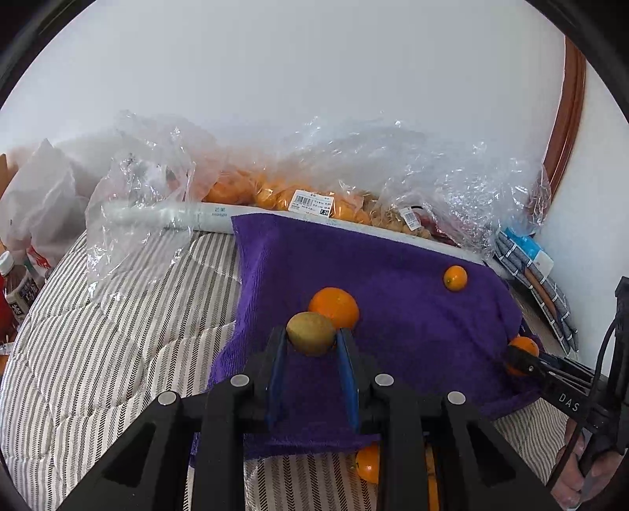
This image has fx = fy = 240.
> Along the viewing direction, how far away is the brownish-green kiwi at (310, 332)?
114 mm
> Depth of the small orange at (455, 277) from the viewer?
268 mm
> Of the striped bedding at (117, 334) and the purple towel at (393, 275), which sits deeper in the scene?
the purple towel
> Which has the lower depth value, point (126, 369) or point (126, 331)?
point (126, 369)
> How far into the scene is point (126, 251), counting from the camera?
173 mm
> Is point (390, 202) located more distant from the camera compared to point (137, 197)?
yes
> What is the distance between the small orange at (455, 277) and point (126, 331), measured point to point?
354 mm
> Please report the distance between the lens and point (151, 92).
241 mm
